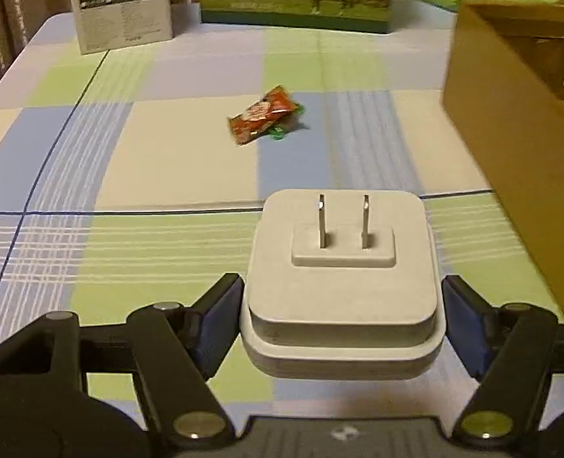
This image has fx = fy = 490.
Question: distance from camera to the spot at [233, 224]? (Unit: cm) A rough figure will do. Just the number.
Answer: 40

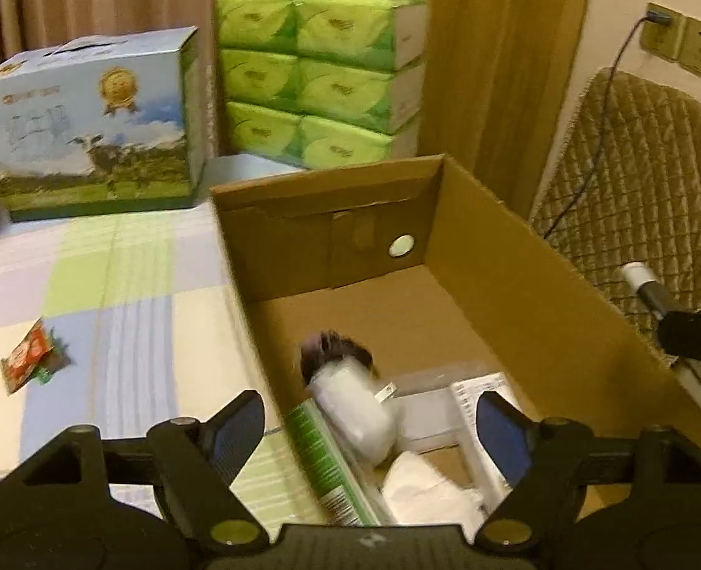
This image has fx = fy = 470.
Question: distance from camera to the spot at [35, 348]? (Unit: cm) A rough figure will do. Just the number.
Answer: 33

